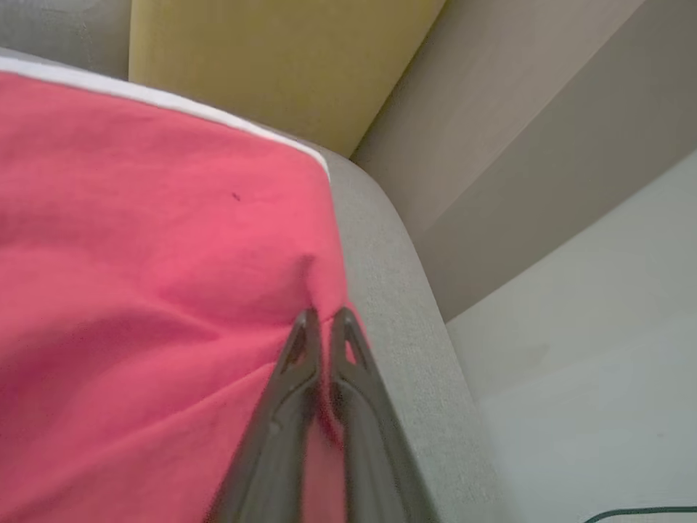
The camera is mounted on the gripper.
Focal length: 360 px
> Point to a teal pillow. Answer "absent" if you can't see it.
absent
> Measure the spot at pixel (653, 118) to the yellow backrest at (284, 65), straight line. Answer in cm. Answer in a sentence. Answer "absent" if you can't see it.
The direct distance between the spot at pixel (653, 118) and the yellow backrest at (284, 65) works out to 35.5 centimetres.
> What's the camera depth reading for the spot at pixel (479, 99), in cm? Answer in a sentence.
Seen from the camera, the spot at pixel (479, 99) lies at a depth of 38.1 centimetres.
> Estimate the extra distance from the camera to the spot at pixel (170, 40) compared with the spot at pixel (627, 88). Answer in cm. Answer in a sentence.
The spot at pixel (170, 40) sits deeper in the scene than the spot at pixel (627, 88), by 5.2 centimetres.
